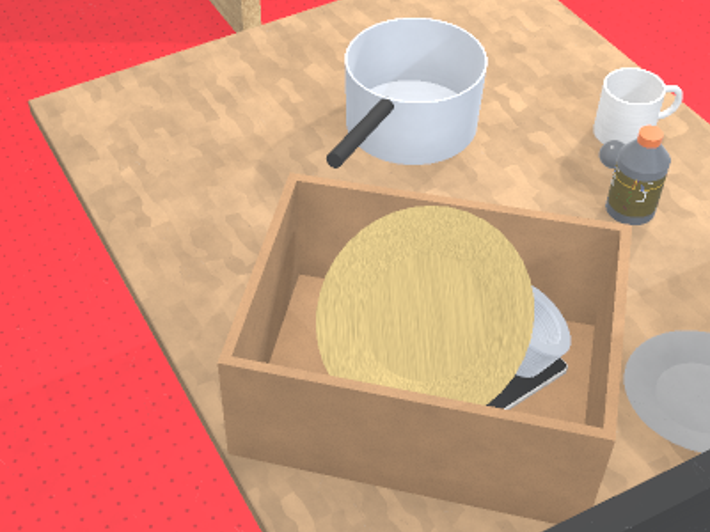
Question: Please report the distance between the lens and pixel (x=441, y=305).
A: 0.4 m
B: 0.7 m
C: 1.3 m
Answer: C

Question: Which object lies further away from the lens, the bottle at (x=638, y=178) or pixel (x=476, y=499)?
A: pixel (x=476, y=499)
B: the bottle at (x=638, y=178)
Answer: B

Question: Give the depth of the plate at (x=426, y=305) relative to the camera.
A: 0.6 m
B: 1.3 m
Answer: B

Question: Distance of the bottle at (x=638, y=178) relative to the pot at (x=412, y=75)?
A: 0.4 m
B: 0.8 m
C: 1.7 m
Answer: A

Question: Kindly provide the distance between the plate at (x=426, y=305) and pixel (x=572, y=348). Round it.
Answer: 0.2 m

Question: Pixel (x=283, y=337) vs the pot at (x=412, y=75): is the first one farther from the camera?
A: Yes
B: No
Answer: B

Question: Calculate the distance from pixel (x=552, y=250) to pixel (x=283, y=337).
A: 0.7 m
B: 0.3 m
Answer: B

